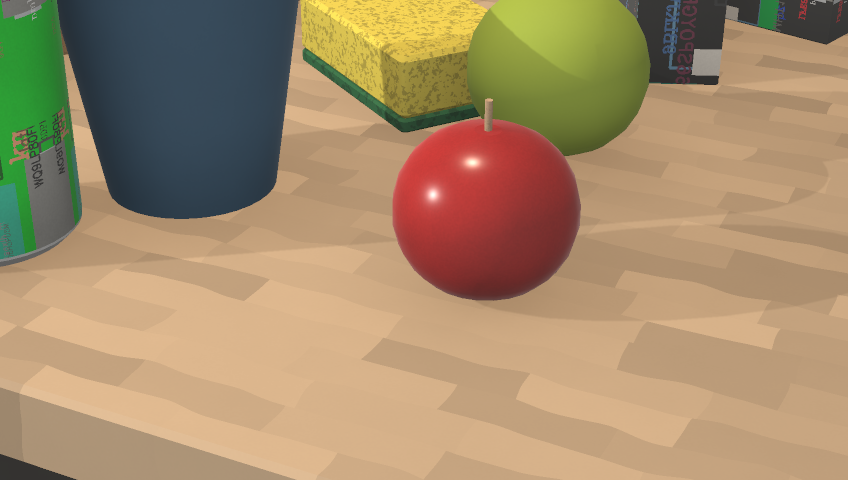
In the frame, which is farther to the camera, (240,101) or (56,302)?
(240,101)

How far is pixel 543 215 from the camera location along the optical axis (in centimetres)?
43.4

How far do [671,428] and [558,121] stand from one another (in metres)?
0.16

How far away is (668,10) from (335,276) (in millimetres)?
225

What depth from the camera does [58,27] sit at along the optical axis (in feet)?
1.55

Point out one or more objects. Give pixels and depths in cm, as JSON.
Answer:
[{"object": "sponge", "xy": [396, 55], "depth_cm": 57.3}]

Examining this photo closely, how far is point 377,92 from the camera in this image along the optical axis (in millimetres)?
594

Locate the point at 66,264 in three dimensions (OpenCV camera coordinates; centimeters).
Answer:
(-12.3, 0.8, 48.4)

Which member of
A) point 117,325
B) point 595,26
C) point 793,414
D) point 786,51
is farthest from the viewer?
point 786,51

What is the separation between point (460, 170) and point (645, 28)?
218 millimetres

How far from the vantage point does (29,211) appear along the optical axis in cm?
47.6

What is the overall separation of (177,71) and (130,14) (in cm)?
2.5

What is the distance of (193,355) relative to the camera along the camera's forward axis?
1.424ft

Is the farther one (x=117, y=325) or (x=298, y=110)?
(x=298, y=110)

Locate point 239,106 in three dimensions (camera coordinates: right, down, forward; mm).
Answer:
(-65, -47, 495)

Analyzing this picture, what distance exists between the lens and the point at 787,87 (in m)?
0.63

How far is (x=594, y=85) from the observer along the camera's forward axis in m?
0.53

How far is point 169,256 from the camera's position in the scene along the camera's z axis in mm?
490
